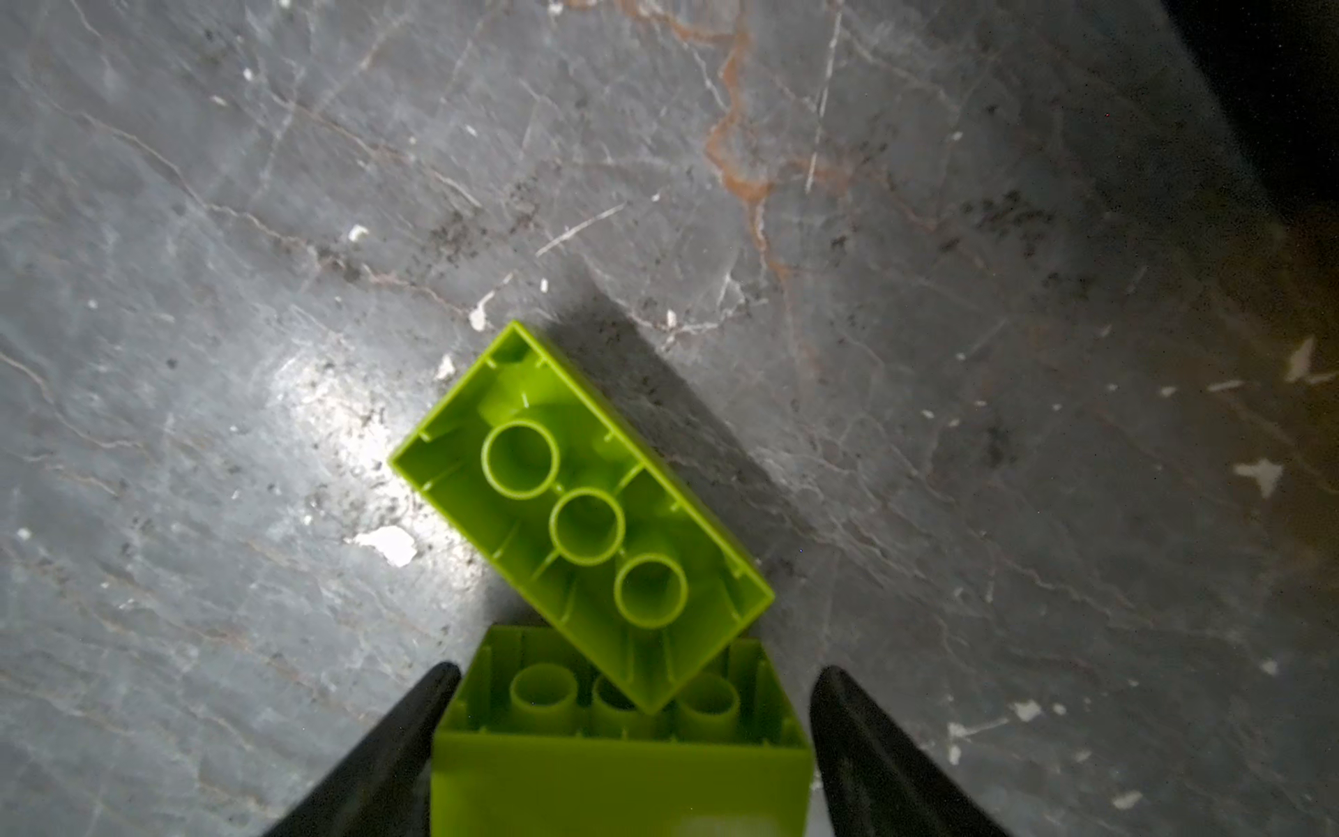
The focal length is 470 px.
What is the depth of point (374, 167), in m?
0.094
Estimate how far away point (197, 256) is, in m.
0.095
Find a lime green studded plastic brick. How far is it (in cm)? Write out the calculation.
Location: (523, 457)
Edge pixels: (454, 388), (719, 653)
Size in pixels = √((719 − 454)² + (653 − 388)²) = 375 px
Actual size ≈ 6.3 cm
Depth = focal length × actual size / size in pixels = 470 × 6.3 / 375 = 7.9 cm
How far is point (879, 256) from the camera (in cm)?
9.8
